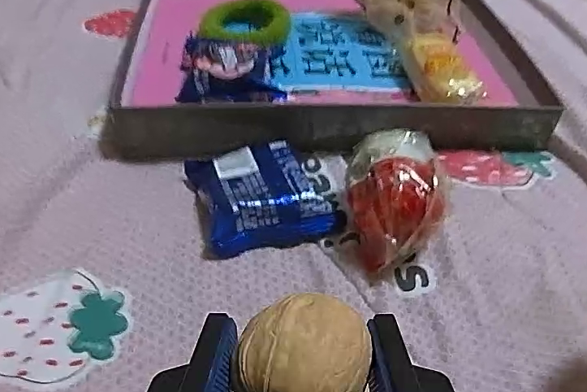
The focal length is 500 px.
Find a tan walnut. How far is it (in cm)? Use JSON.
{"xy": [304, 362], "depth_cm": 10.0}
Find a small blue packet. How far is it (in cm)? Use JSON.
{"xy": [225, 69], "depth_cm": 31.6}
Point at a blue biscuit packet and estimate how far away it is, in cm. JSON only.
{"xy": [261, 199], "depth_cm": 24.9}
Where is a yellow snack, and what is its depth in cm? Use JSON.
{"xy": [444, 69], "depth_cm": 33.4}
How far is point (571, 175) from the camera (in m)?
0.32
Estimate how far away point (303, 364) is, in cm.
10.0
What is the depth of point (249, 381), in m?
0.10
